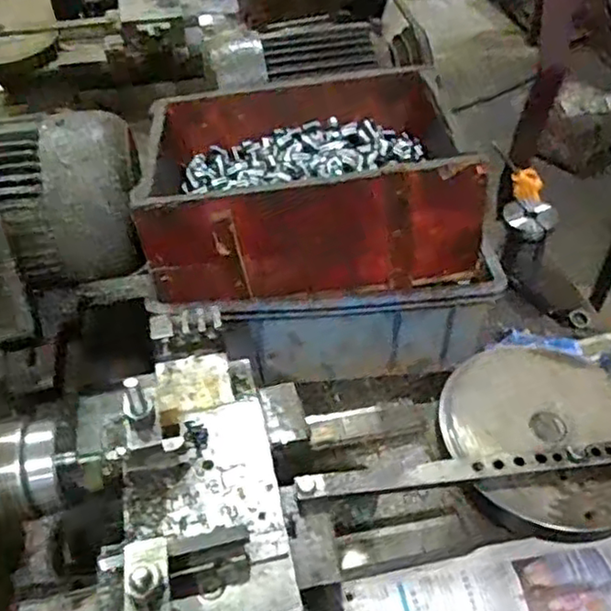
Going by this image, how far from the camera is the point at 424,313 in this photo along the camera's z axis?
77.1cm

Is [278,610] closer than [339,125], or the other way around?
[278,610]

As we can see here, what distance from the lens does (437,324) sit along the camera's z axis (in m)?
0.78

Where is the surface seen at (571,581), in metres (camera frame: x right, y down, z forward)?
(0.238, 0.247, 0.590)

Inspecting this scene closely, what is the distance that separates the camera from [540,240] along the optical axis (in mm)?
876

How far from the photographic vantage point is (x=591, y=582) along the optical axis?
59.1 centimetres

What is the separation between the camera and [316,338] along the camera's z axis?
0.78 m

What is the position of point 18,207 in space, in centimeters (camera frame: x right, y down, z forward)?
(-28.7, -9.8, 64.6)

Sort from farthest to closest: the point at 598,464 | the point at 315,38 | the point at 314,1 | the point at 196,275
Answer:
the point at 314,1 → the point at 315,38 → the point at 196,275 → the point at 598,464

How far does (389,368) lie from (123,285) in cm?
33.2

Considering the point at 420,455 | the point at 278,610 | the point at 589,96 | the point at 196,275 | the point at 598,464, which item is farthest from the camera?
the point at 589,96

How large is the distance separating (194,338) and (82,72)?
80.8cm

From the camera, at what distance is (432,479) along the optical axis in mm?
543

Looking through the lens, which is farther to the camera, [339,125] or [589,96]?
[589,96]

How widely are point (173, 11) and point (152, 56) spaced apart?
0.09m

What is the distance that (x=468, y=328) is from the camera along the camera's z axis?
87.6 centimetres

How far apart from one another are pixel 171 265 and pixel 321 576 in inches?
14.04

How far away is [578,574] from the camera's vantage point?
1.954 ft

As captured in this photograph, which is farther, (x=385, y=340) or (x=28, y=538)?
(x=385, y=340)

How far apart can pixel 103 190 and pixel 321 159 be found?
247mm

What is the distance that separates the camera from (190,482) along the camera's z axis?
0.49m

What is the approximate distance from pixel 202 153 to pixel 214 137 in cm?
2.5

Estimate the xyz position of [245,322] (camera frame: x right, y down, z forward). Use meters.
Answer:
(-0.070, 0.020, 0.749)
